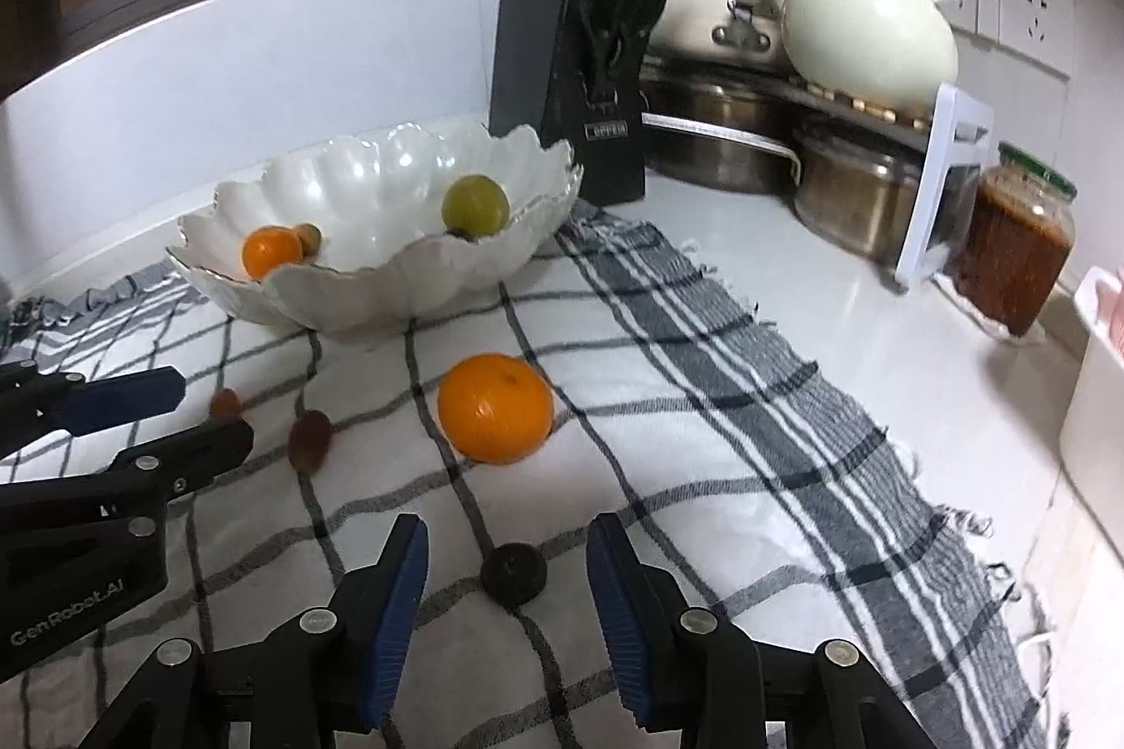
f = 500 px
what's the camera-frame offset from the orange at column 493, row 402 to the knife block at column 570, row 40 (left/right, up/down, forward/back)? Use cm.
Answer: Right by 5.0 centimetres, up by 25.7 centimetres, forward by 10.9 centimetres.
Relative to where the green round fruit at column 475, row 208 is, is the orange at column 493, row 402 closer to the lens or farther from it?
Answer: Closer.
In image coordinates, is the white scalloped bowl at column 389, row 263 located right or left of the knife block at column 570, row 40?
Answer: Left.
If the gripper picked up the white scalloped bowl at column 389, row 263, would it bring it closer to the camera or farther from the camera to place it at the green round fruit at column 475, row 208?
Answer: Farther.
In terms of width, is the orange at column 493, row 402 larger than 2.1 centimetres?
Answer: Yes.
